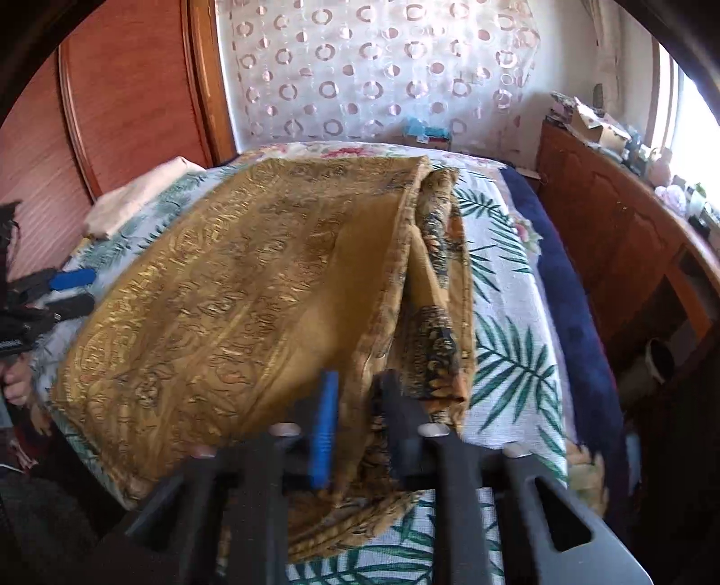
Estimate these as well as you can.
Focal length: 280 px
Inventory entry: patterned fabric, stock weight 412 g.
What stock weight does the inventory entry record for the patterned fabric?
The recorded stock weight is 412 g.

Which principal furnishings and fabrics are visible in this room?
Bed, gold cloth, curtain, wooden cabinets

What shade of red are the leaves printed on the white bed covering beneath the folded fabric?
The leaves are green, not red.

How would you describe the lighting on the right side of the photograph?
Bright light enters through the window and overexposes that area.

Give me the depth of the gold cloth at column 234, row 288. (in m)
0.166

